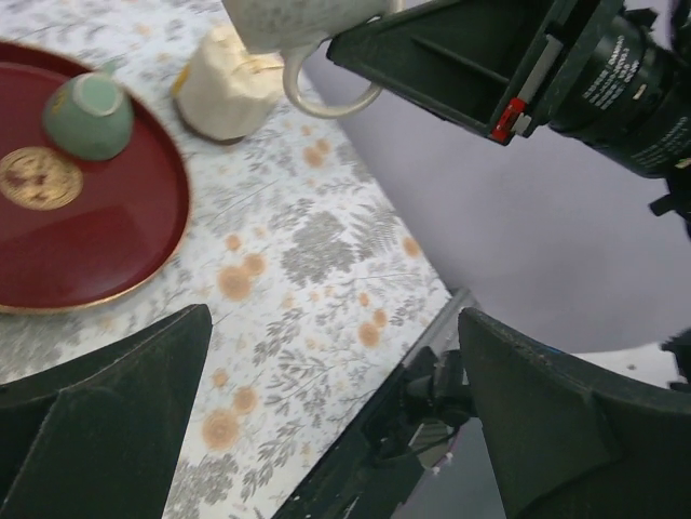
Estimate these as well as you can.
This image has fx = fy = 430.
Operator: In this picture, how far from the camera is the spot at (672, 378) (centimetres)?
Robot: 40.0 centimetres
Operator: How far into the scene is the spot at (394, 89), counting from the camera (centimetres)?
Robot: 19.7 centimetres
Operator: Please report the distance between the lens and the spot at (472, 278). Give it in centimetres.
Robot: 81.7 centimetres
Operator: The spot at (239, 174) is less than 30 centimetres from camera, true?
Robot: No
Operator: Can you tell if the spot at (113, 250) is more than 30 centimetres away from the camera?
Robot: Yes
